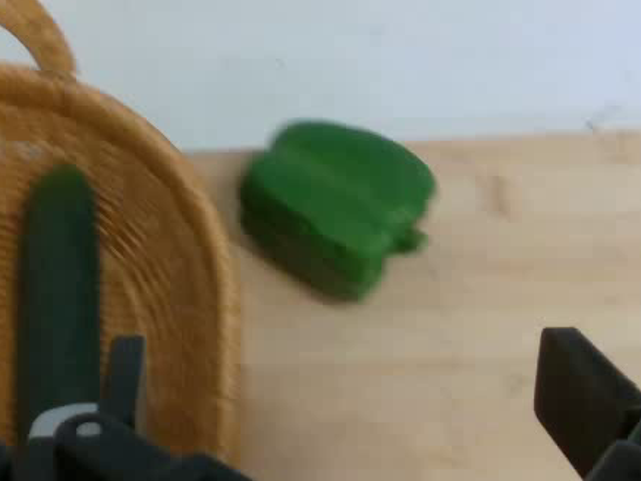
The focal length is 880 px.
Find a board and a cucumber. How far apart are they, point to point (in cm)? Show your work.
Board: at (458, 346), depth ~ 42.3 cm
Cucumber: at (57, 289), depth ~ 39.5 cm
Gap across the image ~ 18.8 cm
Depth gap = 42.3 - 39.5 = 2.8 cm
Straight-line distance = sqrt(gap across the image**2 + depth gap**2) = sqrt(18.8**2 + 2.8**2) = 19.0 cm
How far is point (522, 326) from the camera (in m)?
0.42
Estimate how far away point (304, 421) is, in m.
0.42
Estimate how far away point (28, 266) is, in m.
0.40
